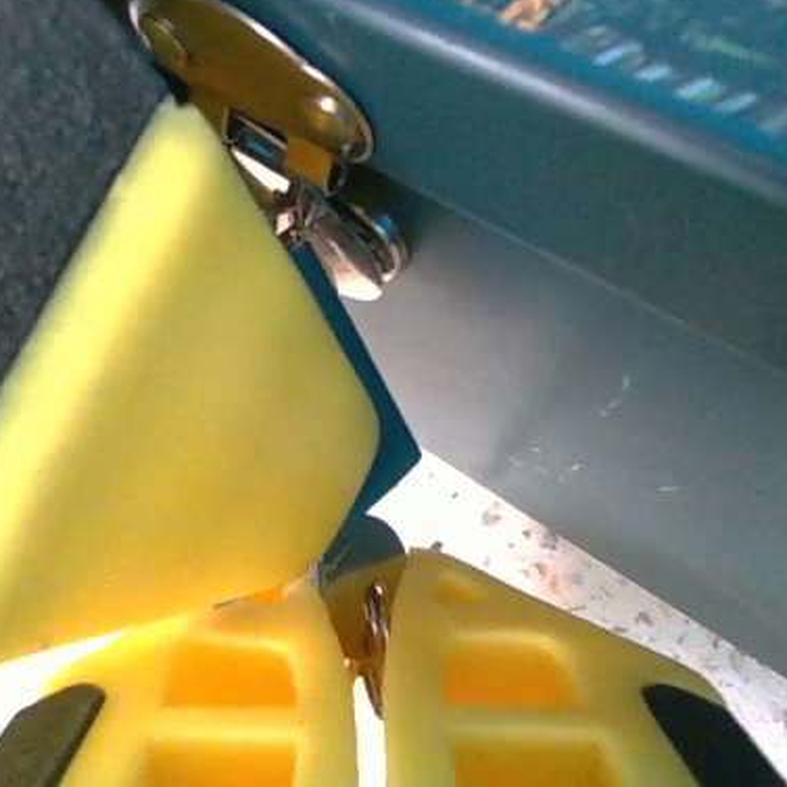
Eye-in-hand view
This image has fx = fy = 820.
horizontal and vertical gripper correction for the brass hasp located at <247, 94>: 1.1 centimetres left, then 5.7 centimetres up
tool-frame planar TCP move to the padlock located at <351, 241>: 0.2 centimetres left, then 4.3 centimetres up
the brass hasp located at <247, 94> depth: 6.8 centimetres
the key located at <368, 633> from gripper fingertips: 1.9 centimetres
